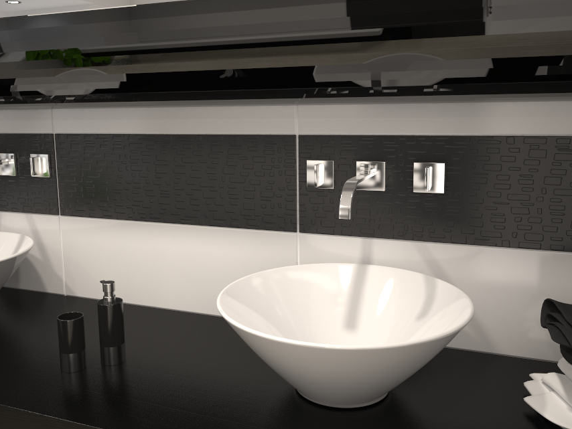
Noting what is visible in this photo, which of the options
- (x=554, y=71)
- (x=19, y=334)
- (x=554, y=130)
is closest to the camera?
(x=554, y=71)

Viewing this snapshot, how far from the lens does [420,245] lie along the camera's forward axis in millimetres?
1571

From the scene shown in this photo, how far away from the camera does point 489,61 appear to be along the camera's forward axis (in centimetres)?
124

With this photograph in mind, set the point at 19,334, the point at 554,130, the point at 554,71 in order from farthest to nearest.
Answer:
1. the point at 19,334
2. the point at 554,130
3. the point at 554,71

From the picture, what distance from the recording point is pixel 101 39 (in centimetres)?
152

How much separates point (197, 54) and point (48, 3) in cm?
46

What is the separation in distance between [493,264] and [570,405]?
0.40m

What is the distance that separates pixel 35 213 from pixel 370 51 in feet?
4.37

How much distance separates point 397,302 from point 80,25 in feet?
3.56

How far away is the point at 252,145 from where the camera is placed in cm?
169

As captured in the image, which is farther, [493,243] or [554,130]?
[493,243]

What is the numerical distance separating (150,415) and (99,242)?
84 cm

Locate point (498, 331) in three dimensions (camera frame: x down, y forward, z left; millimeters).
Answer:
(297, 1540, -540)

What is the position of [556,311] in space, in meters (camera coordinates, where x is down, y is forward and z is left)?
(0.22, 1.41, -0.63)

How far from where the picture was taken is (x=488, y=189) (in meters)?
1.49

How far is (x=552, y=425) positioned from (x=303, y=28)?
98 cm

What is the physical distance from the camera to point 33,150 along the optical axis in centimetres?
198

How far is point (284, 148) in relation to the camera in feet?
5.44

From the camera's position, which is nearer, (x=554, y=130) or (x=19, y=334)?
(x=554, y=130)

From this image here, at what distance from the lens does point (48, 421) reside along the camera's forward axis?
4.11 feet

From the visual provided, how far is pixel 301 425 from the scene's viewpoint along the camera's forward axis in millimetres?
1215

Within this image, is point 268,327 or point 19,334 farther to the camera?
point 19,334

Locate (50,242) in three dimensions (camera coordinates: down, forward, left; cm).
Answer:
(10, 202, 81)
